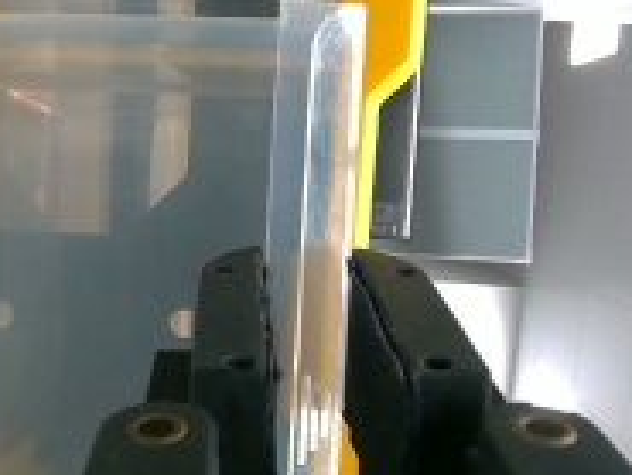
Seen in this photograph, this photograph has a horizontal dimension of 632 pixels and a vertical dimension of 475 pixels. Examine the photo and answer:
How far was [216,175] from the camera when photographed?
0.446 feet

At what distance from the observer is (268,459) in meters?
0.079

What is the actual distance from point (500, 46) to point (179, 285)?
198.1 cm

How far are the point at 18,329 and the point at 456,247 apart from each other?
1.908m

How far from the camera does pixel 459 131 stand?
1986 mm

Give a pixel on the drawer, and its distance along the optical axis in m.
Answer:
(52, 247), 0.140 m

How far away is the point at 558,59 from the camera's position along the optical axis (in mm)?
2518

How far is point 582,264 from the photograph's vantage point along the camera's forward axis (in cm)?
252.0

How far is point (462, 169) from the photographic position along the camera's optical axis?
1.992 metres

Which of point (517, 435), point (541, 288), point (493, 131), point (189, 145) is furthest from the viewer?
point (541, 288)

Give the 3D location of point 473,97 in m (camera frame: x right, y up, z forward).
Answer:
(0.400, 0.361, 1.986)

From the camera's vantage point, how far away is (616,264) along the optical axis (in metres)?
2.386

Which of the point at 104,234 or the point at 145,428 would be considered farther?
the point at 104,234

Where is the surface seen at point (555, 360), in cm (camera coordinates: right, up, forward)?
(82.8, -43.4, 267.4)

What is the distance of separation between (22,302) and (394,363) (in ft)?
0.292

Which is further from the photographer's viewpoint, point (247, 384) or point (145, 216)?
point (145, 216)

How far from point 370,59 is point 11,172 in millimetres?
74

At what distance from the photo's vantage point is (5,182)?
13.7 centimetres
